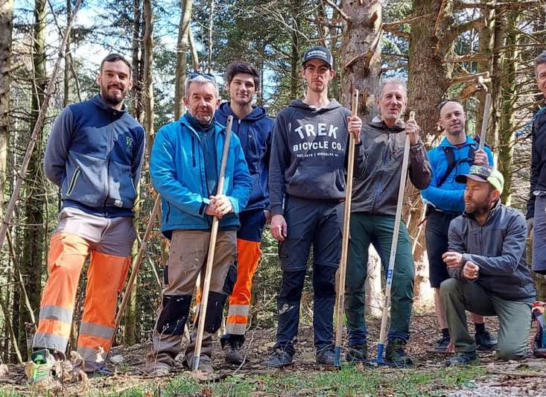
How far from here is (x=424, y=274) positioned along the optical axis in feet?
32.3

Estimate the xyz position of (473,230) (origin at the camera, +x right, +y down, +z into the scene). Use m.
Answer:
(1.70, 0.27, 5.38)

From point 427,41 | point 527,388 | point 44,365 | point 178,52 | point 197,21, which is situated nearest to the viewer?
point 527,388

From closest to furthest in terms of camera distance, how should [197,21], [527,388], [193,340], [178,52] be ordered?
[527,388] → [193,340] → [178,52] → [197,21]

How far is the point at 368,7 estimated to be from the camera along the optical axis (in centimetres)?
736

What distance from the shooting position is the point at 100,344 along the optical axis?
5.47 meters

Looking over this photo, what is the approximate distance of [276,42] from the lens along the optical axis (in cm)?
1735

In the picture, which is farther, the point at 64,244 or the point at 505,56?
the point at 505,56

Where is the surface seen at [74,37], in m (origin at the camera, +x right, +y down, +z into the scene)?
(-4.68, -3.79, 15.29)

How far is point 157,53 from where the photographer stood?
61.8 ft

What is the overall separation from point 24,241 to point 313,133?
11.0m

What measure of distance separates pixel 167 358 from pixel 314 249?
61.7 inches

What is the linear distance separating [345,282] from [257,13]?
425 inches

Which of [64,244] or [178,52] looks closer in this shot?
[64,244]

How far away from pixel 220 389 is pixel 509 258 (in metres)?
2.62

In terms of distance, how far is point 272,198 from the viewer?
18.3 feet

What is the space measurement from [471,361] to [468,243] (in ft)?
3.22

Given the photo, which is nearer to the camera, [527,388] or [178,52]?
[527,388]

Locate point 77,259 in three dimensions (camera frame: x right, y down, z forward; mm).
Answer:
(-1578, 493, 5216)

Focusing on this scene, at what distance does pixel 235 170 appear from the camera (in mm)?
5797

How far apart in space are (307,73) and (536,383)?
10.4 ft

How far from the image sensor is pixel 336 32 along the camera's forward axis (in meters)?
13.8

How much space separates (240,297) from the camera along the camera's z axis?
20.0ft
